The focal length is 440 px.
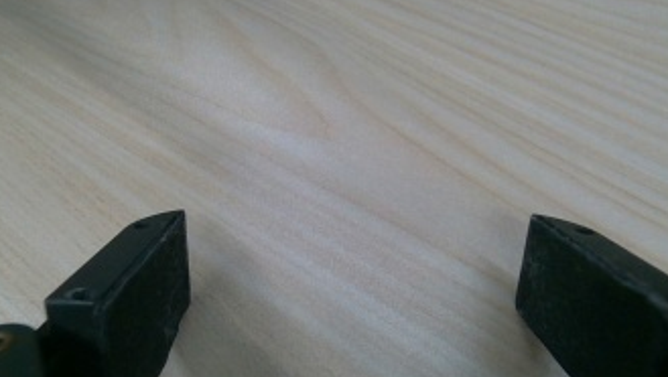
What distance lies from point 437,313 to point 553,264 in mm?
32

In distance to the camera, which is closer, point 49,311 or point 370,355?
point 49,311

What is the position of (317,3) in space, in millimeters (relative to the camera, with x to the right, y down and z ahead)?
(-6, -66, 160)

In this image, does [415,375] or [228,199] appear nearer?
[415,375]

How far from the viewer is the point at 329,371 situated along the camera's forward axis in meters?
0.097

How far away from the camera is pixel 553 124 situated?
136mm

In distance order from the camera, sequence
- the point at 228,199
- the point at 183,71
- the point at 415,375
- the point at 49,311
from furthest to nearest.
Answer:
1. the point at 183,71
2. the point at 228,199
3. the point at 415,375
4. the point at 49,311

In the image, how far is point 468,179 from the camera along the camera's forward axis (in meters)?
0.125

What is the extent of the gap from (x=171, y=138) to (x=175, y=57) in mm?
33

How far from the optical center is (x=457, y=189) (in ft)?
0.403

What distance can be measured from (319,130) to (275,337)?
2.38 inches

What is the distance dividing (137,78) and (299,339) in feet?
0.318

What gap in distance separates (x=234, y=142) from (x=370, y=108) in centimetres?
4.2

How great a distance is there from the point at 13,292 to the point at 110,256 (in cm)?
5.6

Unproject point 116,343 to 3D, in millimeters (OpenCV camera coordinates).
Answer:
(-30, 22, 59)

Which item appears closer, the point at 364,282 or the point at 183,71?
the point at 364,282

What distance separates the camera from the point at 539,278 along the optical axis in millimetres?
85

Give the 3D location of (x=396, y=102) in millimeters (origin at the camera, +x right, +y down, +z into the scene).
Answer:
(19, -26, 138)

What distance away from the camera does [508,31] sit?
156 mm

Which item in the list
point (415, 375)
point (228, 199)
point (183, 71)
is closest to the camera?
point (415, 375)

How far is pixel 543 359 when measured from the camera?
0.101 metres

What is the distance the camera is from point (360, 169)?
0.125m

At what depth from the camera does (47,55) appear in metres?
0.142
